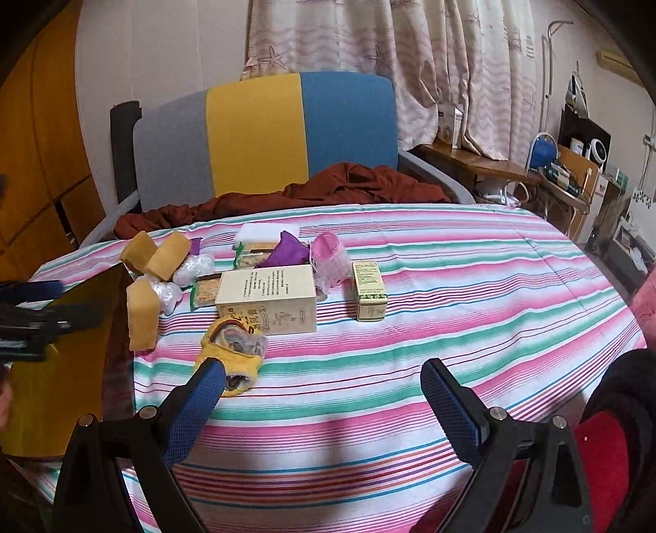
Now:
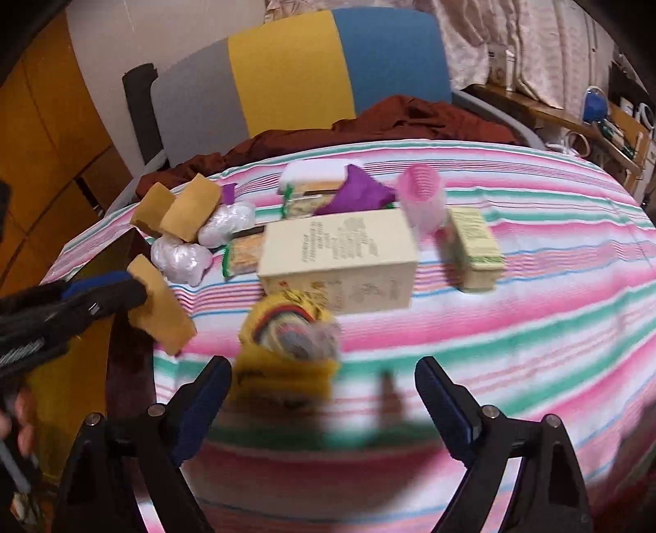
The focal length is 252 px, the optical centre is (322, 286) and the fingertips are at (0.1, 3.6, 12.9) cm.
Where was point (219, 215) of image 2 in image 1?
[188, 262]
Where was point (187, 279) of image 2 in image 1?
[163, 308]
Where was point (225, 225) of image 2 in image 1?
[193, 270]
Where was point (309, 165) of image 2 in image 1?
[257, 228]
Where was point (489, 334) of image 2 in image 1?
[375, 348]
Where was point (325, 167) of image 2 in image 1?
[268, 231]
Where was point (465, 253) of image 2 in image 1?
[357, 293]
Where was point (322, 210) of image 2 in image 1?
[262, 264]
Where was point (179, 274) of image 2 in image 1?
[158, 304]
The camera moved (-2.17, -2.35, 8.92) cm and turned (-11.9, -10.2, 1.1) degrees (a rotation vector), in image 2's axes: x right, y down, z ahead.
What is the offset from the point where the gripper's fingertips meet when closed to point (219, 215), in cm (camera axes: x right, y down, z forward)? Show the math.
Match in image 1: (188, 262)
Lens distortion: too large to triangulate
Depth by eye ≈ 22.4 cm
Right of the camera ≈ -10.0 cm
Down from the camera ≈ -6.9 cm
From the fingertips = (right, down, depth) − fingertips = (-10.0, -6.9, 22.4) − (0.1, 3.6, 12.9) = (-10.1, -10.5, 9.5) cm
If I closed now, would that point be between the fingertips? no
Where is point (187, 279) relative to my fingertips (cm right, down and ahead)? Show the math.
Match in image 1: (163, 308)
Lens distortion: too large to triangulate
Depth by eye ≈ 22.0 cm
Right of the camera ≈ -13.1 cm
Down from the camera ≈ -0.6 cm
From the fingertips = (right, down, depth) − fingertips = (-13.1, -0.6, 22.0) − (0.1, 3.6, 12.9) = (-13.2, -4.2, 9.1) cm
If I closed now, would that point be between the fingertips? no
